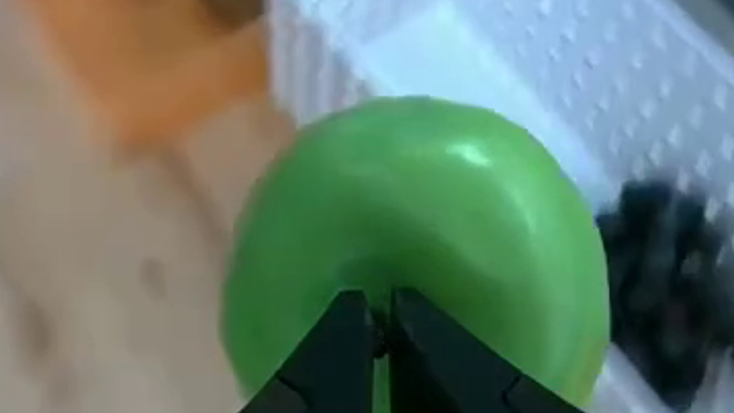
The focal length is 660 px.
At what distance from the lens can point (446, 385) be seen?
7.3 cm

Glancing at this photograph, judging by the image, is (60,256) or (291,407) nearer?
(291,407)

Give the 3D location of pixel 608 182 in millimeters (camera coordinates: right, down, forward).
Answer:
(143, -14, 405)

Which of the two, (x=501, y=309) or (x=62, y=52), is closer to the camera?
(x=501, y=309)

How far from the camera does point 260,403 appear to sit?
6.7 cm

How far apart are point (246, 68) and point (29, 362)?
0.702 ft

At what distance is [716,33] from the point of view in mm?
1563

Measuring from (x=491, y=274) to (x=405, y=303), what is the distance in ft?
0.064

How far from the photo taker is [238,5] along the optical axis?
1.282 feet

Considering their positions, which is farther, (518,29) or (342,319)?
(518,29)

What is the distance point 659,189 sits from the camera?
356mm

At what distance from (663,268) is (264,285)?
26.5 centimetres

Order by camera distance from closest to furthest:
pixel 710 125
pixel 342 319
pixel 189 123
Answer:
pixel 342 319 < pixel 710 125 < pixel 189 123

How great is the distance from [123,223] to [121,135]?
57mm

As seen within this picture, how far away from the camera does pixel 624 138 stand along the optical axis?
38.0cm

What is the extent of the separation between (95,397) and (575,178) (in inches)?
11.73

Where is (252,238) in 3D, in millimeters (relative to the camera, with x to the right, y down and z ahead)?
(-21, 6, 119)

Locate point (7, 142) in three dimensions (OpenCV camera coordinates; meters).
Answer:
(-0.216, -0.039, 0.386)

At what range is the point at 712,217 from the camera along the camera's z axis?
355 mm

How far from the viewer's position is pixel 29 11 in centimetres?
42.2

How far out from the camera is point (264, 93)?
415 millimetres

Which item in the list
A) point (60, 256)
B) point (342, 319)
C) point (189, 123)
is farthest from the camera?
point (189, 123)

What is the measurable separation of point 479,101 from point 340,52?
0.503 feet
